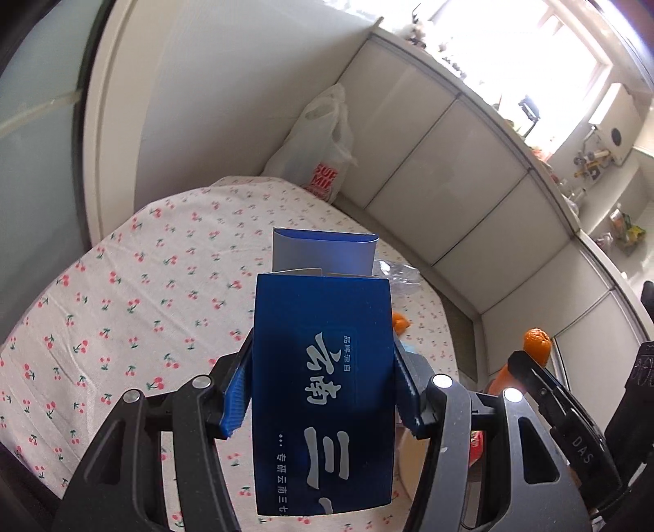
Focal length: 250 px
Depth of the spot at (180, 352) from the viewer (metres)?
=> Close to 0.212 metres.
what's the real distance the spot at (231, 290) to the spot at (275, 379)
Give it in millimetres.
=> ~224 millimetres
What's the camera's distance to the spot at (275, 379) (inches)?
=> Maybe 3.4 inches.
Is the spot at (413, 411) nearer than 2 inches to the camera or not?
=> No
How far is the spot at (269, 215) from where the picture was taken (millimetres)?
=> 414 millimetres from the camera.
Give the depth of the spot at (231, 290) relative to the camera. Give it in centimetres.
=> About 29.0 centimetres.
